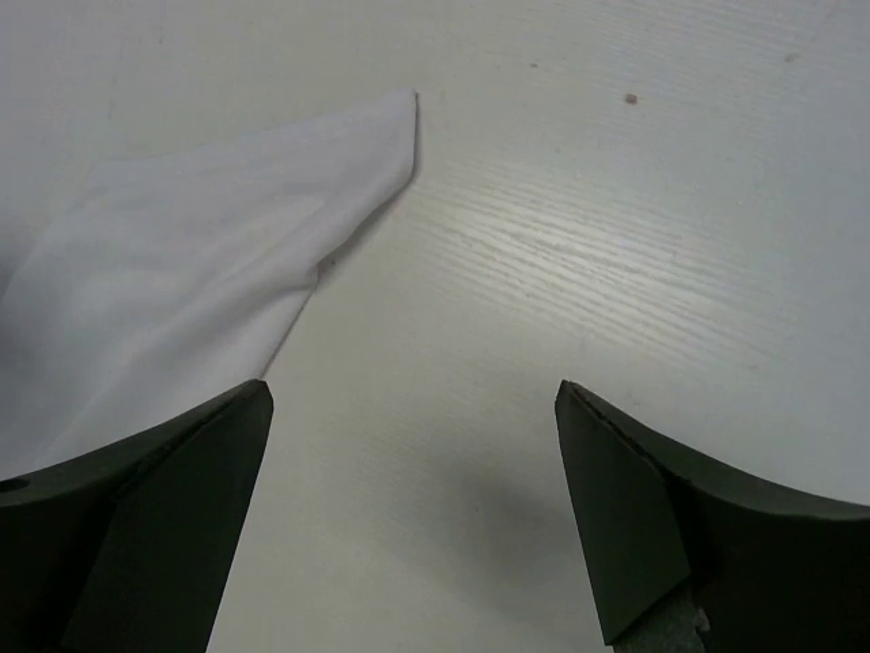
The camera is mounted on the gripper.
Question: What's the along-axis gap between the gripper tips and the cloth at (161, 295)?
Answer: Approx. 15.9 cm.

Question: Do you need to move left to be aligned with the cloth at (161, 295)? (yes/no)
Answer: Yes

